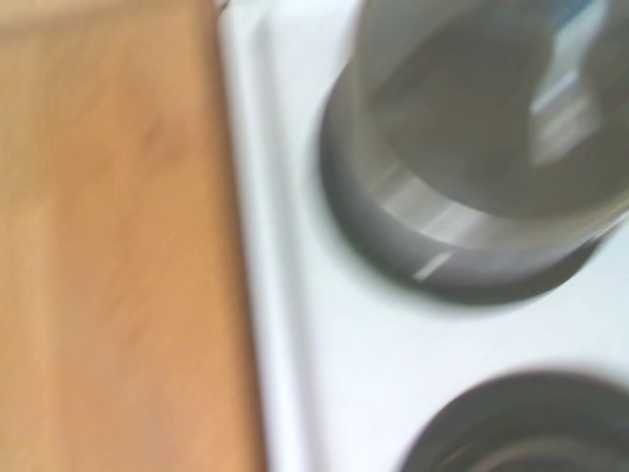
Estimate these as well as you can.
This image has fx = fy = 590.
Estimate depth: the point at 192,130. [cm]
36.2 cm

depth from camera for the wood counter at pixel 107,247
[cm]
34.6 cm

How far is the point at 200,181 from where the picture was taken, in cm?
35.4 cm

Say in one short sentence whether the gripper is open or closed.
The gripper can't be seen in this photo, so there's no telling whether it is open or closed.

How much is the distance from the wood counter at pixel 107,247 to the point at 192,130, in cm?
8.6 cm

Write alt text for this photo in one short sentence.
Blurry close-up of a metal pot on a white stovetop beside a wooden counter.

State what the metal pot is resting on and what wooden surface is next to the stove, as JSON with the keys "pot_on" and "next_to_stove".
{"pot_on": "stove burner", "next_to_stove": "wooden counter"}

